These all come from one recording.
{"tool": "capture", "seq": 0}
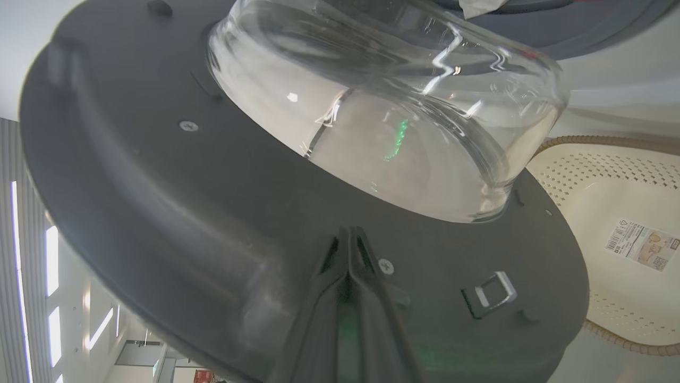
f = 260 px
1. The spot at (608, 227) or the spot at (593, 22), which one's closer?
I'd say the spot at (593, 22).
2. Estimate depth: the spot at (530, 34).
Roughly 11.0 inches.
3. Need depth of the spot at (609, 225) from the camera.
The depth is 15.4 inches.
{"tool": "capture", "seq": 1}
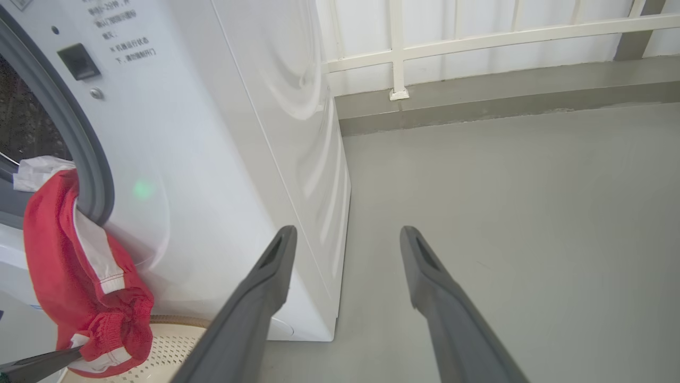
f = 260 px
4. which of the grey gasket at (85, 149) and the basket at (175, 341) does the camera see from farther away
the basket
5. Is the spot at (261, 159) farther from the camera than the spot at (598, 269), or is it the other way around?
The spot at (598, 269) is further away.
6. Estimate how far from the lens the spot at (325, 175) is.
The depth is 18.5 inches.
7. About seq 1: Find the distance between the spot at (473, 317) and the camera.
Looks like 2.6 inches.
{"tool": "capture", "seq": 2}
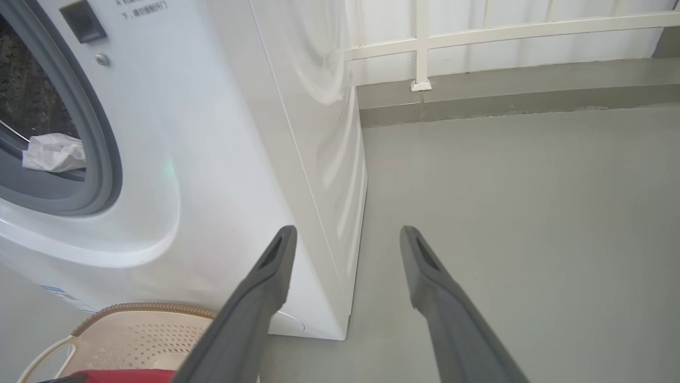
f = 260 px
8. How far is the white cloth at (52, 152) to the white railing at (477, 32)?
~45.2 inches
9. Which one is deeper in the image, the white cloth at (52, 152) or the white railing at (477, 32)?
The white railing, I'd say.
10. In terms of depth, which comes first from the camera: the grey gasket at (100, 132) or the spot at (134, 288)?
The grey gasket at (100, 132) is in front.
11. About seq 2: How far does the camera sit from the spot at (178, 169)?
Around 8.1 inches.
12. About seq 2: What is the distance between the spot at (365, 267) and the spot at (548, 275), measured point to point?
About 13.2 inches.
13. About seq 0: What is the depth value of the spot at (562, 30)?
Estimated at 10.2 inches.
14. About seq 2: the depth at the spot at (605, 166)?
Its depth is about 24.6 inches.
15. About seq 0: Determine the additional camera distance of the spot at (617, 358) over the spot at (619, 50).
The spot at (617, 358) is 6.6 inches farther back.
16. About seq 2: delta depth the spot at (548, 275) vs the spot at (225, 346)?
15.7 inches, approximately.
